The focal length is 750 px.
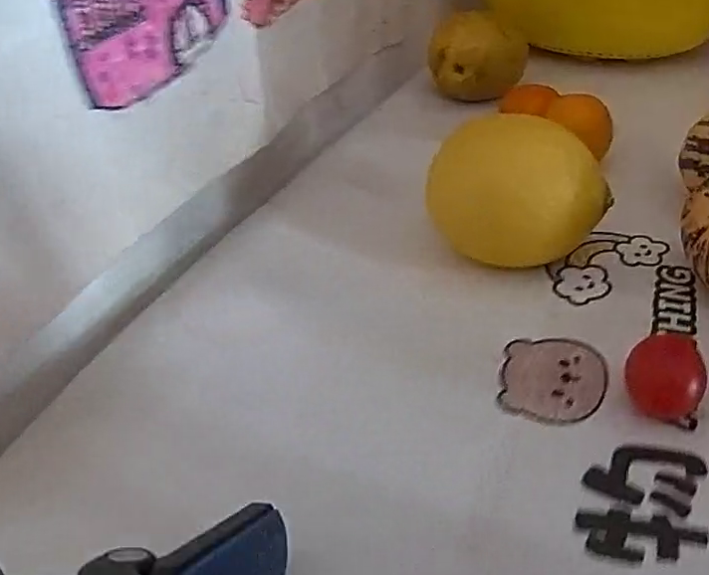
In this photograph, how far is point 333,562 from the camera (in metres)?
0.160

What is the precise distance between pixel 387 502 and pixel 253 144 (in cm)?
15.4

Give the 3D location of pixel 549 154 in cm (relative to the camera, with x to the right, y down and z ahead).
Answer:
(6.3, -4.4, 23.4)

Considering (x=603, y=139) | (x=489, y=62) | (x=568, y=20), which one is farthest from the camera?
(x=568, y=20)

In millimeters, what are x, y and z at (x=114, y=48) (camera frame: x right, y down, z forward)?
(-75, -71, 207)

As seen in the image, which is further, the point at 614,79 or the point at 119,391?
the point at 614,79

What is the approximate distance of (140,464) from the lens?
18.2cm

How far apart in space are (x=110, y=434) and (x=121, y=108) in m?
0.095

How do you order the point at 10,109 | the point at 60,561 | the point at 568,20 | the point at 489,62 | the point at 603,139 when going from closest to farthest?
1. the point at 60,561
2. the point at 10,109
3. the point at 603,139
4. the point at 489,62
5. the point at 568,20

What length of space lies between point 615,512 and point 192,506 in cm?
10.3

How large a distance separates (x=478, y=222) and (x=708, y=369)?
8.8 cm

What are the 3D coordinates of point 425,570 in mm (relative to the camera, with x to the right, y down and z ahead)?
(14, 64, 157)

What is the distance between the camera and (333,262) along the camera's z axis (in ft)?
0.866

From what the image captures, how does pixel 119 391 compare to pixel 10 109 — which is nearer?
pixel 10 109

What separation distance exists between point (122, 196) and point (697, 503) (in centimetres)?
18.3

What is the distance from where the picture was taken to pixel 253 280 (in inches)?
9.99

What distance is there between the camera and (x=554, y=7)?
418 millimetres

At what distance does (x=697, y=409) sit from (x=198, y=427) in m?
0.139

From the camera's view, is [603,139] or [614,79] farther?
[614,79]

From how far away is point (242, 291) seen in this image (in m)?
0.248

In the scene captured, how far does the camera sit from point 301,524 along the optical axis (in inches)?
6.68

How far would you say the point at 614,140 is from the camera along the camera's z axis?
345mm

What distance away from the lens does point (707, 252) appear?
0.217m
